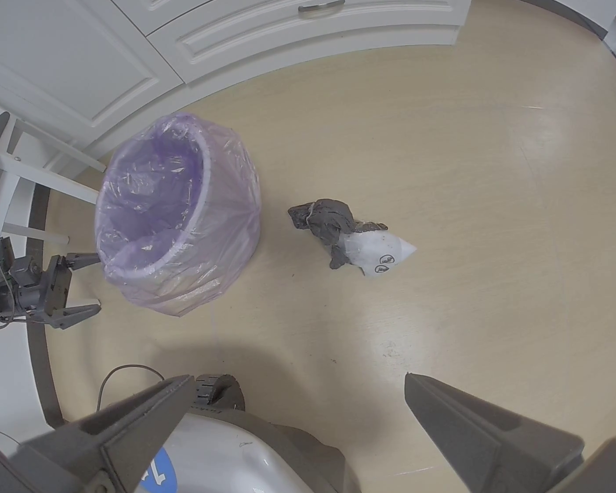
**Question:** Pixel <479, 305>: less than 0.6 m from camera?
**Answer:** yes

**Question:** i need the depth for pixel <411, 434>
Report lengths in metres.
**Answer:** 0.352 m

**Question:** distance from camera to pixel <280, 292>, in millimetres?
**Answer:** 452 mm

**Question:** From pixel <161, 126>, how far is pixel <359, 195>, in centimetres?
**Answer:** 37.3 cm

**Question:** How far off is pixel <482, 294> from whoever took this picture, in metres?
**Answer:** 0.386 m

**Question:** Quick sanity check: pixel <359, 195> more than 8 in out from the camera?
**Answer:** yes

